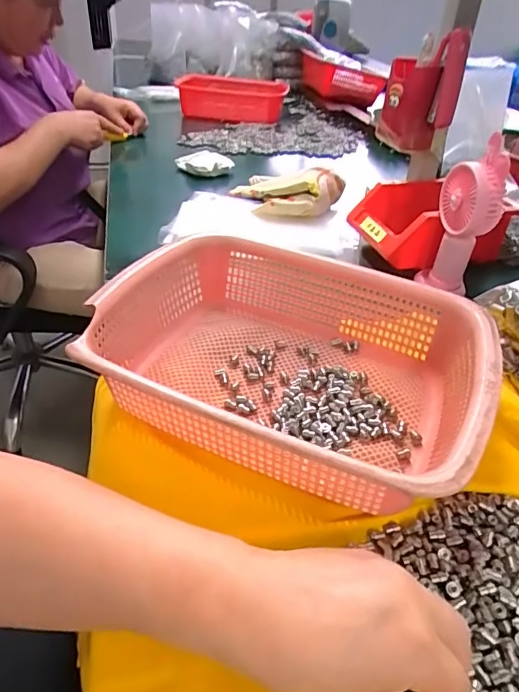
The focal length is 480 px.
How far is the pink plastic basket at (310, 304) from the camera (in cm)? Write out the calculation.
Endpoints: (87, 301), (491, 434)
Actual span ≈ 34.1 cm
Span in pixels = √((491 − 87)² + (434 − 301)²) = 425 px
Depth = focal length × actual span / span in pixels = 480 × 34.1 / 425 = 38.5 cm
